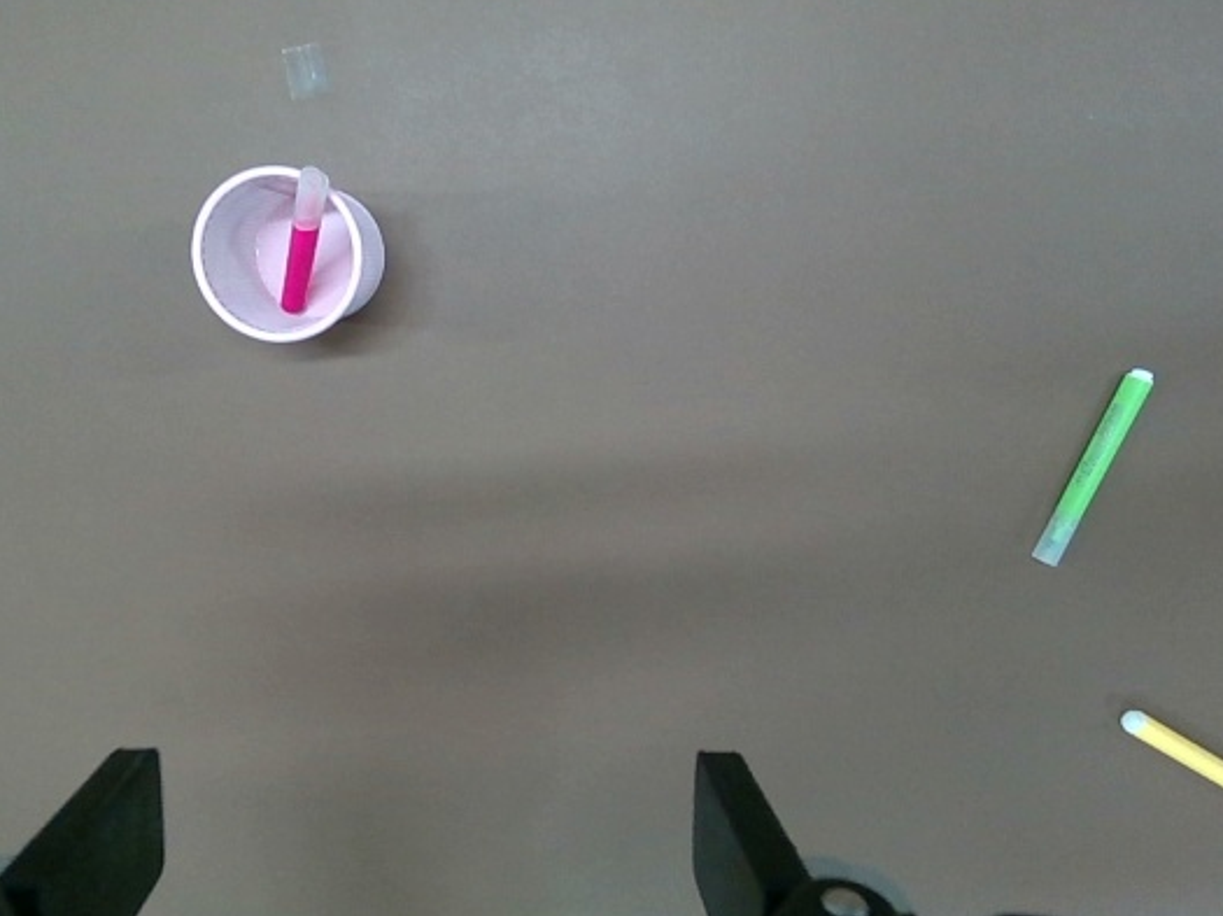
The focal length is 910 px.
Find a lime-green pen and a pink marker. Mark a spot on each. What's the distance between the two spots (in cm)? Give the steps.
Lime-green pen: at (1137, 383), depth ≈ 54.0 cm
Pink marker: at (313, 182), depth ≈ 44.7 cm
Offset in the image plane ≈ 48.8 cm
Depth offset = 54.0 − 44.7 = 9.3 cm
Distance = √(offset in the image plane² + depth offset²) = √(48.8² + 9.3²) = 49.7 cm
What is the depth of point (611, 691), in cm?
60.3
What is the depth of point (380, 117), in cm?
54.4
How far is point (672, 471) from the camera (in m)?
0.574
